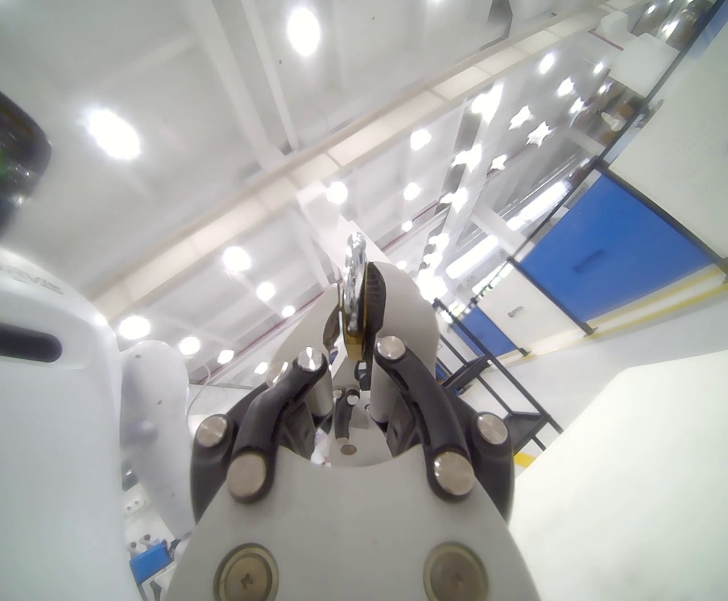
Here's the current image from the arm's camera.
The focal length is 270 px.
Give the 3D distance separating point <325, 260> and point <272, 435>. Answer in a sentence.
I'd say 17.2 feet.
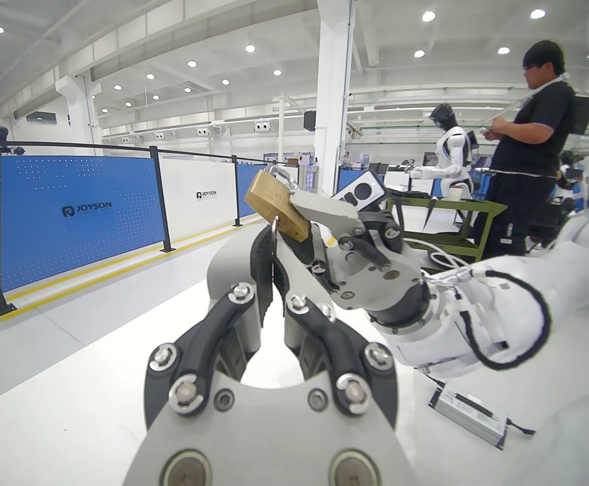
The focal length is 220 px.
Give the 3D distance separating point <511, 240> and point <216, 96>. Answer in a sentence.
I'd say 25.6 feet.
